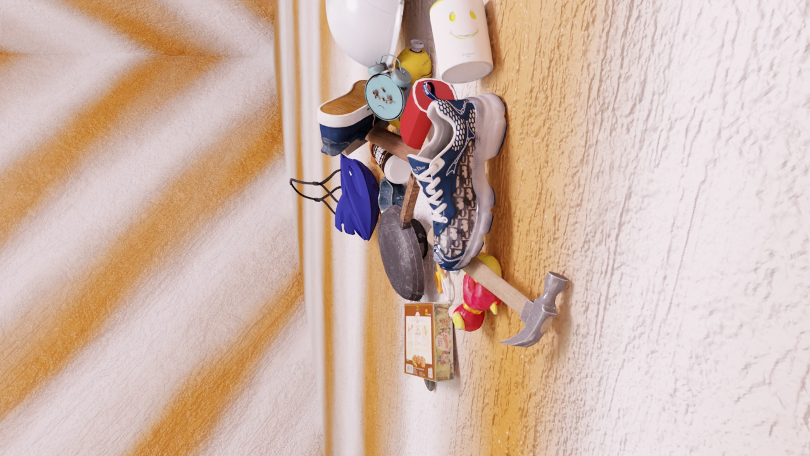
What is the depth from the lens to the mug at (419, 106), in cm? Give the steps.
Edges: (446, 82), (404, 143)
Physical size across the view ~ 13.1 cm
Apparent size = sqrt((446 - 404)**2 + (143 - 82)**2) = 74 px
Focal length ~ 580 px
Depth = focal length * physical size / apparent size = 580 * 13.1 / 74 = 102.7 cm
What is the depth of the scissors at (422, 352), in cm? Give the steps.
Edges: (424, 306), (429, 391)
Physical size across the view ~ 17.9 cm
Apparent size = sqrt((429 - 424)**2 + (391 - 306)**2) = 85 px
Depth = focal length * physical size / apparent size = 580 * 17.9 / 85 = 122.1 cm
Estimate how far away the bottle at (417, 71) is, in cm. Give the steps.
Edges: (407, 47), (398, 127)
Physical size across the view ~ 15.5 cm
Apparent size = sqrt((407 - 398)**2 + (127 - 47)**2) = 81 px
Depth = focal length * physical size / apparent size = 580 * 15.5 / 81 = 111.0 cm
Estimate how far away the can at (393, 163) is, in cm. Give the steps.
Edges: (371, 157), (410, 175)
Physical size across the view ~ 9.2 cm
Apparent size = sqrt((410 - 371)**2 + (175 - 157)**2) = 43 px
Depth = focal length * physical size / apparent size = 580 * 9.2 / 43 = 124.1 cm
